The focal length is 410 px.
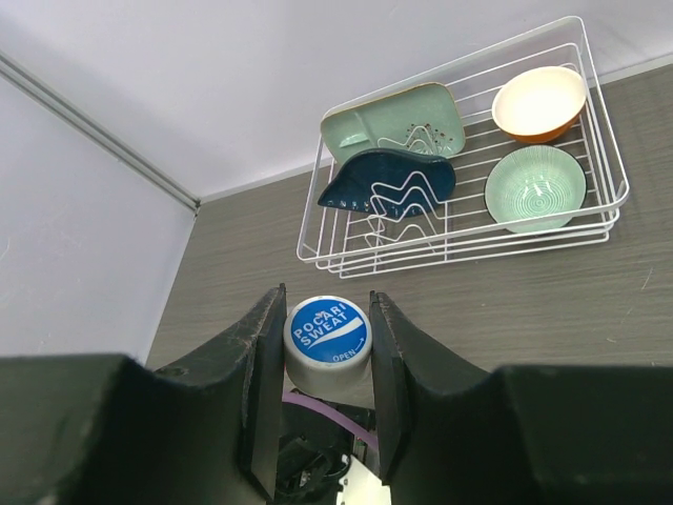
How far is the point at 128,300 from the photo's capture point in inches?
35.61

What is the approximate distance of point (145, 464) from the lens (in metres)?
0.044

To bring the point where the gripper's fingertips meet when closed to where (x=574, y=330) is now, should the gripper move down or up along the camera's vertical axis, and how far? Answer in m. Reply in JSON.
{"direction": "down", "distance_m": 0.071}

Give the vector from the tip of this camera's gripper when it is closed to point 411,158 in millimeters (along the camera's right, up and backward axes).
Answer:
(101, 143, -400)

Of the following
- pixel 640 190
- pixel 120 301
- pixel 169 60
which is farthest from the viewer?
pixel 120 301

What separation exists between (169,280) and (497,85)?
31.22 inches

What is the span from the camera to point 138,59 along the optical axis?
719 millimetres

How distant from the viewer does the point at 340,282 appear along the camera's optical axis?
67.6 cm

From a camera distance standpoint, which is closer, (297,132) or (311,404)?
(311,404)

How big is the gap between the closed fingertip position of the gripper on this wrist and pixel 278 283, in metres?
0.612

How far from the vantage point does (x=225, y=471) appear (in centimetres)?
6.7

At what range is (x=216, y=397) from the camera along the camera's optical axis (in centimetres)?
5.8

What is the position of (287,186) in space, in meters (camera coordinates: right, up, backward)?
(-0.107, 0.139, -0.878)

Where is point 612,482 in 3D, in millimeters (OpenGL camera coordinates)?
(19, -16, -29)

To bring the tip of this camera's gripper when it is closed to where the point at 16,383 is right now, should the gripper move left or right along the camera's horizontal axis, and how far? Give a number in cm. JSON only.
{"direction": "left", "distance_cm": 2.3}

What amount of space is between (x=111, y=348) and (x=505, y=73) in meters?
0.902

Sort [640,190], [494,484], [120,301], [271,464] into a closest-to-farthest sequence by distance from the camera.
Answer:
[494,484] < [271,464] < [640,190] < [120,301]

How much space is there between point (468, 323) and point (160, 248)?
75.9 cm

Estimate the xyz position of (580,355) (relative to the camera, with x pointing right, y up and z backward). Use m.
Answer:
(0.267, -0.113, -0.448)

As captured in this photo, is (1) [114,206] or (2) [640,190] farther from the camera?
(1) [114,206]

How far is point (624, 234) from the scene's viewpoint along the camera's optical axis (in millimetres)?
483

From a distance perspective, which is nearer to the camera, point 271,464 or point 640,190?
point 271,464

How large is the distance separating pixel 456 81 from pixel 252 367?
66.5 cm

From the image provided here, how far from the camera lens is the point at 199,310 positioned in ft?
2.732

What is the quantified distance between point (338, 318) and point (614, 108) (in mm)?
620

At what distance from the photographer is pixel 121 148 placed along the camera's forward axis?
3.005ft

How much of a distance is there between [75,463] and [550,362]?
512 mm
